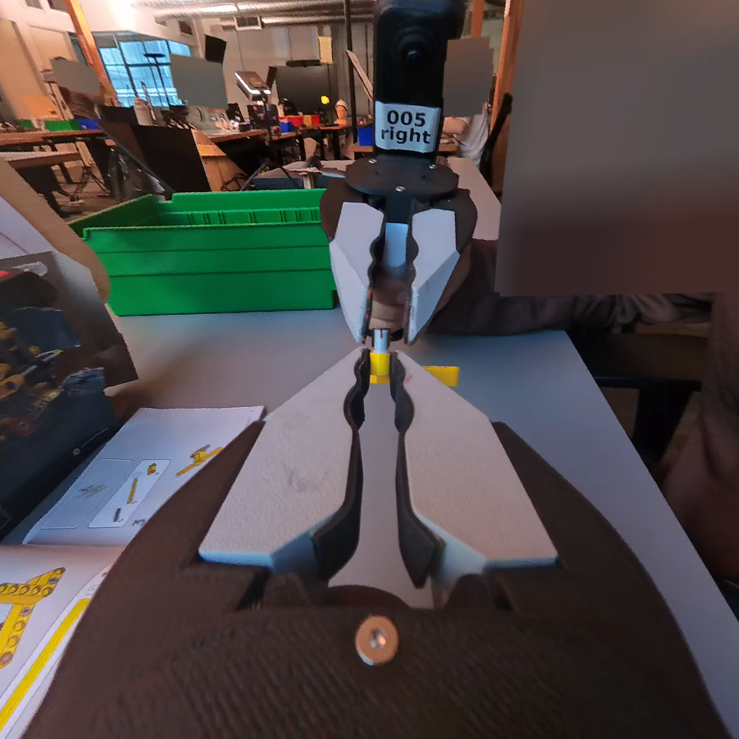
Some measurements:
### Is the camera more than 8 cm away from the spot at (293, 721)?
No.

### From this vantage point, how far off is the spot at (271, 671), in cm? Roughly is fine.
The camera is 5 cm from the spot at (271, 671).

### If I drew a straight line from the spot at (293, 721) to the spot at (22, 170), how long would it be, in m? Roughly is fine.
Around 2.36 m, point to point.

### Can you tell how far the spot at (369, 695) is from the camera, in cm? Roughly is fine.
The depth is 4 cm.

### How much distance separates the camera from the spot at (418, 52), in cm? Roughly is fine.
Depth: 20 cm.

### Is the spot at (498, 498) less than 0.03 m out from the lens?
No.

